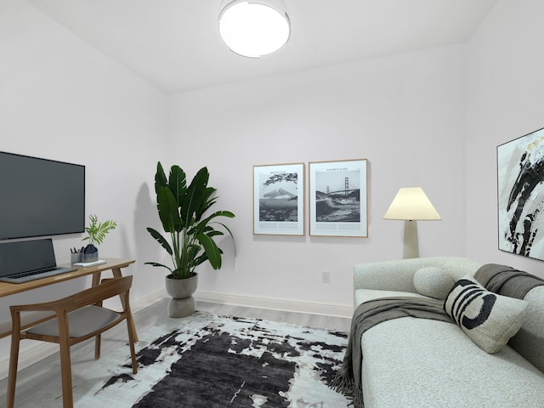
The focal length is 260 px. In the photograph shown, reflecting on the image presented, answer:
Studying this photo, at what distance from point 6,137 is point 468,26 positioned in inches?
153

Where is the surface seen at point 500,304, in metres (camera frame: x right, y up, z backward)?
(1.01, -0.45, -1.13)

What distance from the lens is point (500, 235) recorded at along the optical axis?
6.28 ft

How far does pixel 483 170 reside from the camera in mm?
2199

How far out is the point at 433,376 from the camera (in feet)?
3.16

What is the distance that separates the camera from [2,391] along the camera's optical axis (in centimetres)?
165

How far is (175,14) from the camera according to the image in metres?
2.12

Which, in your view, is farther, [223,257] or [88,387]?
[223,257]

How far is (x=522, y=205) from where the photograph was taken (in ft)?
5.41

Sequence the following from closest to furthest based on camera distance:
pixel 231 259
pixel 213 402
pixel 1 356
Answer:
pixel 213 402 < pixel 1 356 < pixel 231 259

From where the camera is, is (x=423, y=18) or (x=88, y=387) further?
(x=423, y=18)

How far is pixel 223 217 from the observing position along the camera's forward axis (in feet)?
10.8

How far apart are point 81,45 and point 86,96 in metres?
0.47

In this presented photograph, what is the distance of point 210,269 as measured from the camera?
3328 millimetres

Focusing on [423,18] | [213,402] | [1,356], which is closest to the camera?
[213,402]

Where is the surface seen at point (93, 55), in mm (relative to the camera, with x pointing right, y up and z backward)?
(-1779, 1475, -2547)

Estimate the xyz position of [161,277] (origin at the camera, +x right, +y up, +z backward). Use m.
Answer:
(-1.50, -0.99, -3.45)

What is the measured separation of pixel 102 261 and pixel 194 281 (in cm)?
95

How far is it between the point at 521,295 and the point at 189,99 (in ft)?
12.2

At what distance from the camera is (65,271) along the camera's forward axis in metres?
1.83

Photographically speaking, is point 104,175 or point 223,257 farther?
point 223,257

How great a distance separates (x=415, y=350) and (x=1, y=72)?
3135 mm

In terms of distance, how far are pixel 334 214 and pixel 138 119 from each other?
2.60 metres
